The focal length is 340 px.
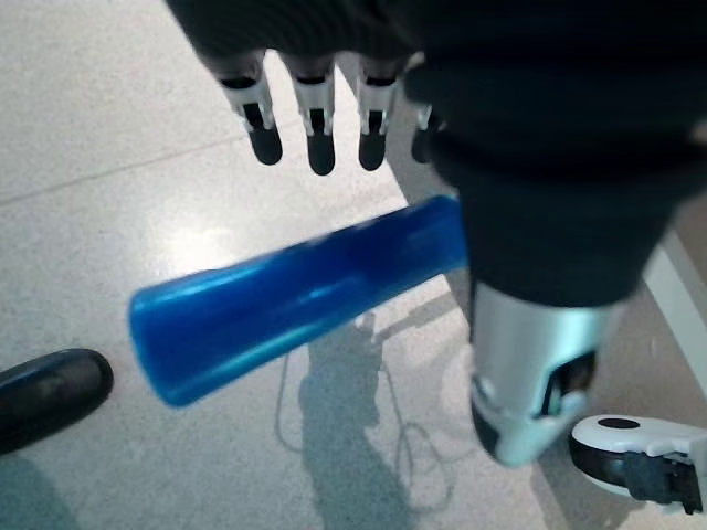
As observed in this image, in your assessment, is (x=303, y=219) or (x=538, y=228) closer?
(x=538, y=228)

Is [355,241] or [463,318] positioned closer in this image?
[355,241]

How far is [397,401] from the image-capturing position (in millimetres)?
417

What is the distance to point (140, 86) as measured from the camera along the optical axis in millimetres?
401

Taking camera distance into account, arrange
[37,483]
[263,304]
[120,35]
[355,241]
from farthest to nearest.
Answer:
[120,35] > [37,483] > [355,241] > [263,304]

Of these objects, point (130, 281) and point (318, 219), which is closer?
point (130, 281)

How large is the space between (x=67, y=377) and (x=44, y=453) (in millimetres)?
76

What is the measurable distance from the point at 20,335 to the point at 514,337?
0.44 meters

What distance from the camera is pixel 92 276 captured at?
0.35m

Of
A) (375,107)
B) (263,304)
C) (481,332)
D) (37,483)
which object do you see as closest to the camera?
(481,332)

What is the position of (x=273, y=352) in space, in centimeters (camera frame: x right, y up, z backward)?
(-2.7, -2.1, -10.6)

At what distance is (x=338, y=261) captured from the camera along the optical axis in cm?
11.1

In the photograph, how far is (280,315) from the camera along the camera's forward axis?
9.8 centimetres

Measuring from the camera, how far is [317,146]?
0.19 m

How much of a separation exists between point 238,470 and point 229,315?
1.089 feet

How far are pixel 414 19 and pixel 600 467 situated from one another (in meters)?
0.47

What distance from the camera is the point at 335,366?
0.40m

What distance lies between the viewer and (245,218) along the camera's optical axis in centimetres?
40.8

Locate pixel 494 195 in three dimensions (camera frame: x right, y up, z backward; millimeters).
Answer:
(20, 13, -53)

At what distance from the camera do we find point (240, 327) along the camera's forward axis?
0.09 metres

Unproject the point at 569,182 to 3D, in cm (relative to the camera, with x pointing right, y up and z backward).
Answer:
(2.7, 1.3, -4.5)

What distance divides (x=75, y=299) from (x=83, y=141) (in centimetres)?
17.1

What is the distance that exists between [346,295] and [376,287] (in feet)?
0.04
